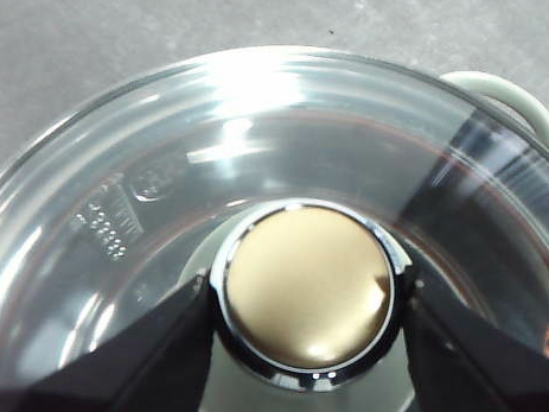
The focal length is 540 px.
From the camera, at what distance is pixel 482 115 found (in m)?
0.22

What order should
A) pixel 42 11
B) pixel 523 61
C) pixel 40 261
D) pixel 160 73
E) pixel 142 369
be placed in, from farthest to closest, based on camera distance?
pixel 42 11, pixel 523 61, pixel 160 73, pixel 40 261, pixel 142 369

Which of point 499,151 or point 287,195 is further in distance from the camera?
point 287,195

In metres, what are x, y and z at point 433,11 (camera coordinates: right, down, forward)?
(0.130, -0.160, 0.428)

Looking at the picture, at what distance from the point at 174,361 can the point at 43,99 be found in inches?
13.94

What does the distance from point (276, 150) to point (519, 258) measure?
11.1 cm

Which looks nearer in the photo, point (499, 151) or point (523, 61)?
point (499, 151)

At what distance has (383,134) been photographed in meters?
0.23

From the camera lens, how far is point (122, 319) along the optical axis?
0.782ft

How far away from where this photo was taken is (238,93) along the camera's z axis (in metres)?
0.23

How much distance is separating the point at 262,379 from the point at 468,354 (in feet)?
0.15

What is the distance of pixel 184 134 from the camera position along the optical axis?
23.0 cm

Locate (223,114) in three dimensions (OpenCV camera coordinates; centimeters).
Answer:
(-2.2, -3.9, 23.1)

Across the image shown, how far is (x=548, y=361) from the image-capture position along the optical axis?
0.09 meters

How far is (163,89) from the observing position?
226 millimetres

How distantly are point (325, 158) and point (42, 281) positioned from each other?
0.12 m

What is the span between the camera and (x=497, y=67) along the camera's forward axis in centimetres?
40.2

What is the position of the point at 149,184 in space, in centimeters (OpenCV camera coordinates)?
(-5.3, -0.9, 23.2)

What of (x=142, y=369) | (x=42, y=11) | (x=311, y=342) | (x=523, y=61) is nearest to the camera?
(x=142, y=369)

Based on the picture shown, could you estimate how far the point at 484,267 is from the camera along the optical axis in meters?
0.23

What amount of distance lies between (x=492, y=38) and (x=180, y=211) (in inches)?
12.12

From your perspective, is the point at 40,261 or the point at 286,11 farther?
the point at 286,11

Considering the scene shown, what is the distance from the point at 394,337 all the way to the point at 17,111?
1.193 feet
